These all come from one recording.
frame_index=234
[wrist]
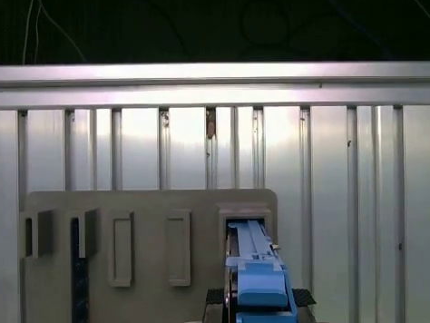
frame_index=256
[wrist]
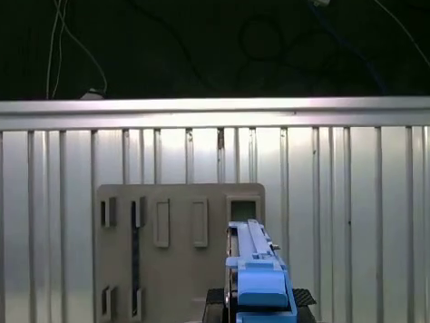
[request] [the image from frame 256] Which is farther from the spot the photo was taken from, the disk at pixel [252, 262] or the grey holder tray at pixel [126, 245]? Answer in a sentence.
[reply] That would be the grey holder tray.
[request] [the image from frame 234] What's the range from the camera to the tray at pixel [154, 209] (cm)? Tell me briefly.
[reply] Looks like 29.2 cm.
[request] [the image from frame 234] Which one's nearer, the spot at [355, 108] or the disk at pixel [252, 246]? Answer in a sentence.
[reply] The disk at pixel [252, 246] is the nearer one.
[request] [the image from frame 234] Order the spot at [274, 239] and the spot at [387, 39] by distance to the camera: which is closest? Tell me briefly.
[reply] Closer: the spot at [274, 239]
